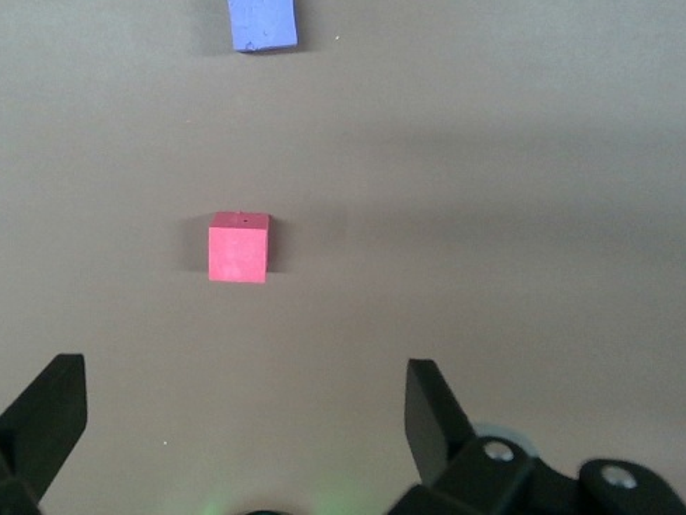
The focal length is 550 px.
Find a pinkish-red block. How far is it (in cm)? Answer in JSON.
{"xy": [237, 235], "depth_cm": 56.4}
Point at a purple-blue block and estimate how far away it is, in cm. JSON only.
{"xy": [263, 10], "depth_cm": 51.6}
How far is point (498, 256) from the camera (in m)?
0.622
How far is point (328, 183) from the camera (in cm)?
60.8
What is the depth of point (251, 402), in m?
0.665
